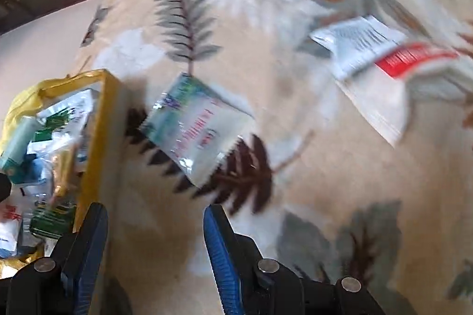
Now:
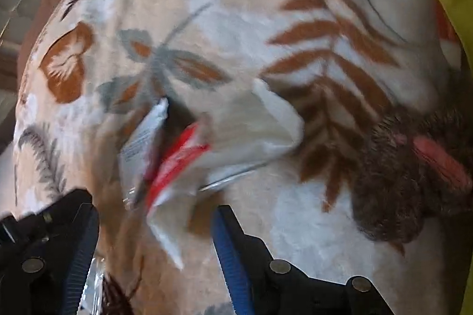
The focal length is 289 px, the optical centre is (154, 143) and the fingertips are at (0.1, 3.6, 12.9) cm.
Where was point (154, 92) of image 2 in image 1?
[363, 8]
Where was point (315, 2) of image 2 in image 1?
out of view
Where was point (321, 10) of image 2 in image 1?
out of view
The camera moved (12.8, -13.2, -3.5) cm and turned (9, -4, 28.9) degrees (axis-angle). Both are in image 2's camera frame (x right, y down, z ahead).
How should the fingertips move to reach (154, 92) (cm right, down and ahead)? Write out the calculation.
Match in image 1: (363, 8)
Lens distortion: too large to triangulate
Depth ≈ 23.8 cm
Right of the camera = (x - centre x) × depth / focal length = (154 - 154) × 23.8 / 289 = 0.0 cm
Down from the camera = (y - centre y) × depth / focal length = (92 - 143) × 23.8 / 289 = -4.2 cm
From the fingertips = (right, down, depth) - fingertips = (0.0, -4.2, 23.8) - (0.1, 3.6, 12.9) = (-0.1, -7.8, 10.9) cm
Between the fingers? no
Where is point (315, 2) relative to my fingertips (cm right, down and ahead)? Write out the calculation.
Match in image 1: out of view, so can't triangulate
Depth ≈ 14.2 cm
Right of the camera ≈ 9.9 cm
Down from the camera ≈ -8.7 cm
From the fingertips = (right, down, depth) - fingertips = (9.9, -8.7, 14.2) - (0.1, 3.6, 12.9) = (9.8, -12.3, 1.3) cm
Between the fingers? no
